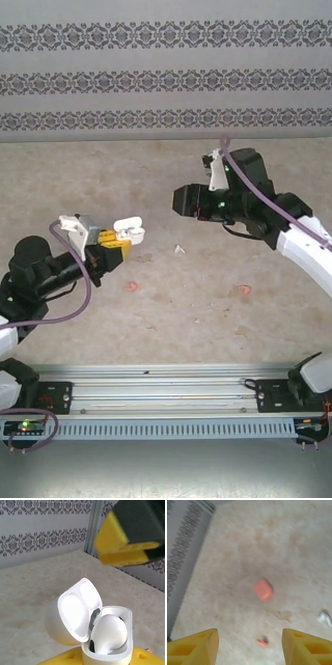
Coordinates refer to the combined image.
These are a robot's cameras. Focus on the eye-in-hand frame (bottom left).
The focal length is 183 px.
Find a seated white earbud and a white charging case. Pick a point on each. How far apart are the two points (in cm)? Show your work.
Seated white earbud: at (108, 635), depth ≈ 7.4 cm
White charging case: at (106, 664), depth ≈ 6.8 cm
Gap in the image plane ≈ 1.0 cm
Depth gap = 7.4 - 6.8 = 0.6 cm
Straight-line distance = sqrt(gap in the image plane^2 + depth gap^2) = sqrt(1.0^2 + 0.6^2) = 1.2 cm
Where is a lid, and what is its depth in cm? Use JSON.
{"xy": [74, 613], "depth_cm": 8.0}
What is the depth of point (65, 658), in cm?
7.7
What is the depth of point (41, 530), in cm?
67.9
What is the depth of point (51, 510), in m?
0.670
